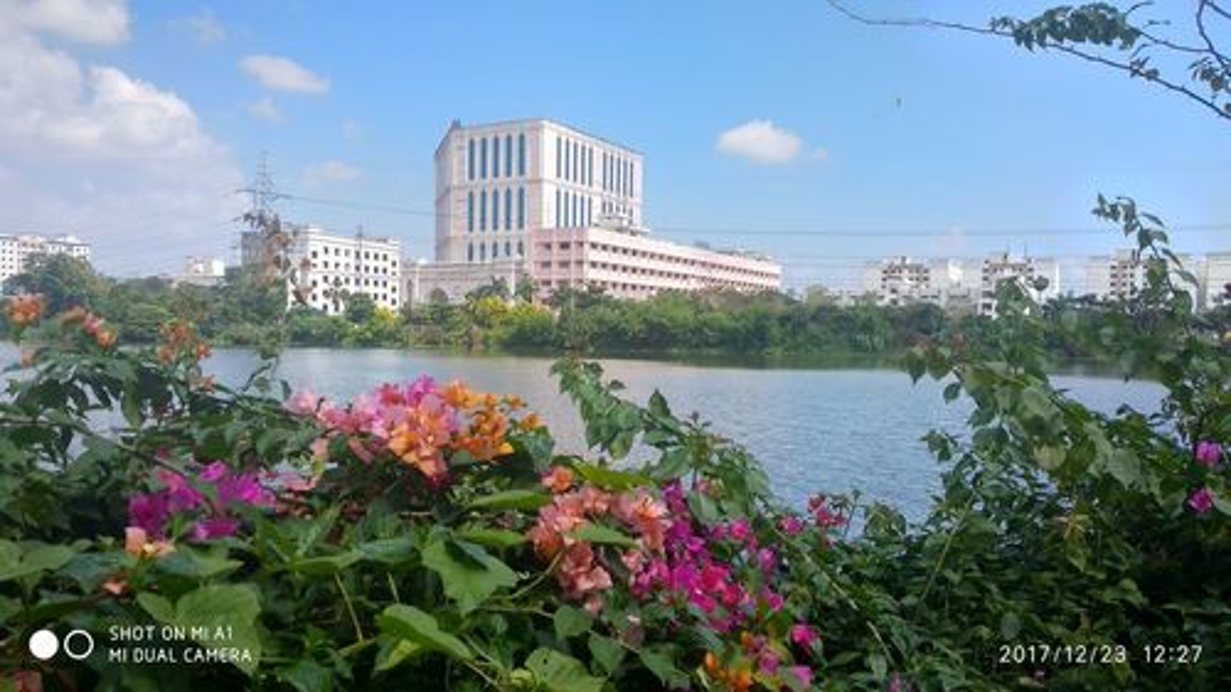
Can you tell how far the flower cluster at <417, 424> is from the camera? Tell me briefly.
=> Maybe 45.3 inches.
